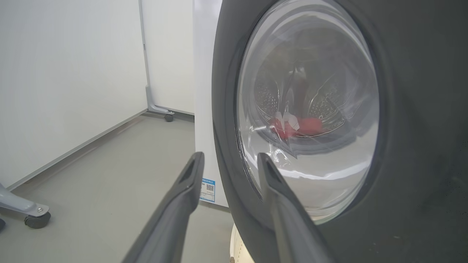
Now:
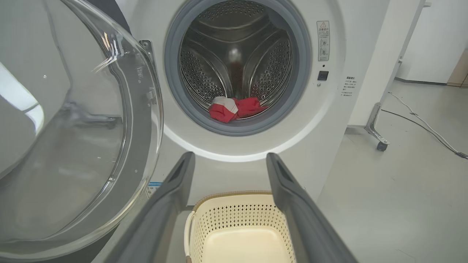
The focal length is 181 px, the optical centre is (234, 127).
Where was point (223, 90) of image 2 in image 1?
[277, 105]
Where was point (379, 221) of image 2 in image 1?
out of view
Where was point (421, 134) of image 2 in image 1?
out of view
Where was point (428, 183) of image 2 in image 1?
out of view
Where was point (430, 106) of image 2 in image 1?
out of view
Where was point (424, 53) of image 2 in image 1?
out of view
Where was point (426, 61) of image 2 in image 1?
out of view
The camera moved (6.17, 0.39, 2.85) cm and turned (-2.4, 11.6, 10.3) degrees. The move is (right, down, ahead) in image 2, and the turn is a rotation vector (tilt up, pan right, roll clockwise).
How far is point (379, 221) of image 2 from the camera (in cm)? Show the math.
In image 1: out of view, so can't triangulate
Depth ≈ 59.3 cm
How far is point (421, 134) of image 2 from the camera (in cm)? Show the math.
In image 1: out of view, so can't triangulate
Depth ≈ 117.2 cm
